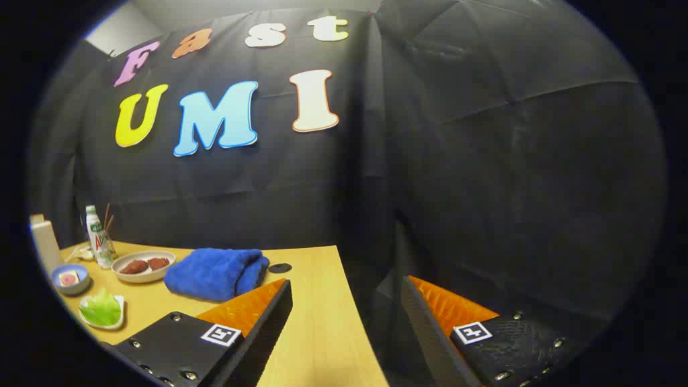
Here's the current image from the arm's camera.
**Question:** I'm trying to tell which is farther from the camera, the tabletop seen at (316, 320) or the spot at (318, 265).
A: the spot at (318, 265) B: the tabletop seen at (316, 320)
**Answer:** A: the spot at (318, 265)

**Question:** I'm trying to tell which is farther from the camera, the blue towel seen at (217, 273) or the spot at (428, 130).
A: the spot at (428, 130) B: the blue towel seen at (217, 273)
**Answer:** A: the spot at (428, 130)

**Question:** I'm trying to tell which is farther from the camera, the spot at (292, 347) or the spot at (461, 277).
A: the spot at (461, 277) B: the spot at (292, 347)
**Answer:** A: the spot at (461, 277)

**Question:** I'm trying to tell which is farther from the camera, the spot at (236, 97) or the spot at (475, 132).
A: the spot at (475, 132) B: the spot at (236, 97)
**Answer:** B: the spot at (236, 97)

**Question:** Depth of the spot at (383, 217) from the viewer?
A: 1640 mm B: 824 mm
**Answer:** B: 824 mm

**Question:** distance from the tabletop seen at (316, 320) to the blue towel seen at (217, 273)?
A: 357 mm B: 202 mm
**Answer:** B: 202 mm

